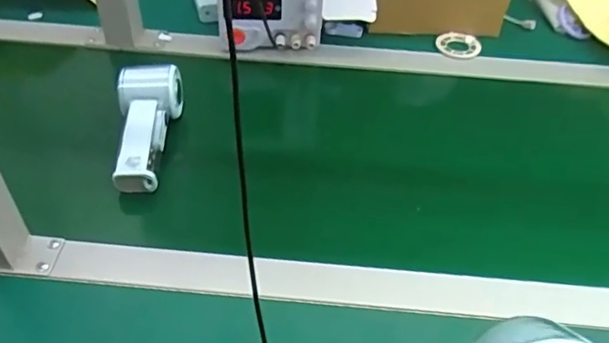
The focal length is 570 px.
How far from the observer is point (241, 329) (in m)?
0.430

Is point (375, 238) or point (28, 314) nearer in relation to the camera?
point (28, 314)

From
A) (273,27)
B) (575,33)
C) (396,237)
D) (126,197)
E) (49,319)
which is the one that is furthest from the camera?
(396,237)

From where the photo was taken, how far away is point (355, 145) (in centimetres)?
95.5

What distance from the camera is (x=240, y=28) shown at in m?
0.699

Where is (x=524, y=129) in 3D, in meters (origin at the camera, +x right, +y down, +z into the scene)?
(0.331, -0.063, 0.859)

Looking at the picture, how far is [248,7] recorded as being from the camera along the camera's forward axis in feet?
2.251

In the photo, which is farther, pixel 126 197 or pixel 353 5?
pixel 353 5

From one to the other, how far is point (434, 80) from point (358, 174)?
196 millimetres

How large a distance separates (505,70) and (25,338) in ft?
2.087

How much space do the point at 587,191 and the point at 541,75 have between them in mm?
181

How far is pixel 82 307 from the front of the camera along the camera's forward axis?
461mm

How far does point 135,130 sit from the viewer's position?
0.592m

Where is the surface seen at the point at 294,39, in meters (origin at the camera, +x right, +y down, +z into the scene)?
(-0.013, -0.166, 0.723)

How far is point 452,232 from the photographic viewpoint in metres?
0.917

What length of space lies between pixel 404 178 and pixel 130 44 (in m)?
0.476

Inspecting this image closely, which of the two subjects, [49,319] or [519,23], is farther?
[519,23]

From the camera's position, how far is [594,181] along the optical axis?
31.39 inches

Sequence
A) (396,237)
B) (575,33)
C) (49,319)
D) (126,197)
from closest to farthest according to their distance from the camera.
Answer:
(49,319) < (126,197) < (575,33) < (396,237)

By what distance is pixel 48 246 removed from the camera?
1.676 ft

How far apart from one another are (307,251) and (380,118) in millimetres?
256

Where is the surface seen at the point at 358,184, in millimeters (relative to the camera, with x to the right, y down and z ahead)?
(91, 22, 964)

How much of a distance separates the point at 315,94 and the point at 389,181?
0.227 meters
